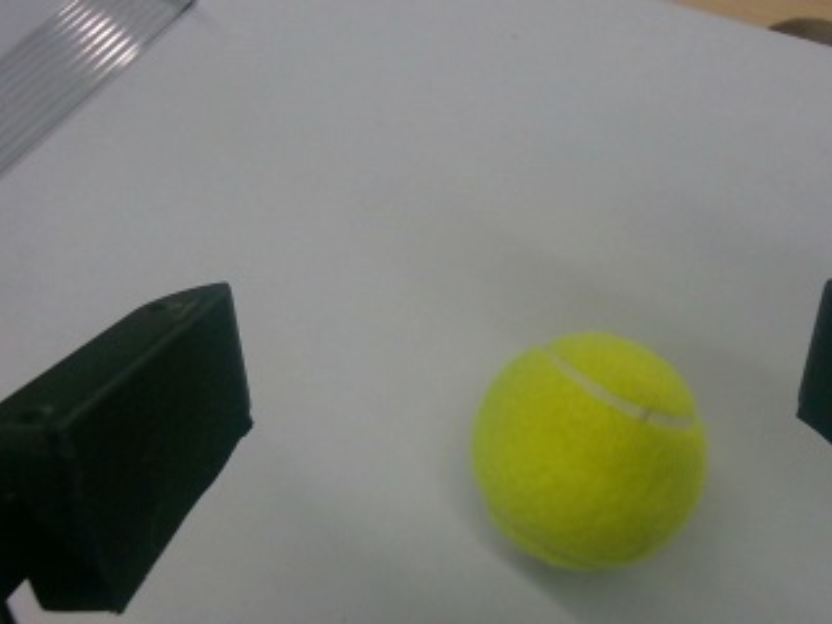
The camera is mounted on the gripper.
[request] Ignore everything else; how wide is the yellow-green tennis ball located at (588, 438) in millimeters?
[reply] 60
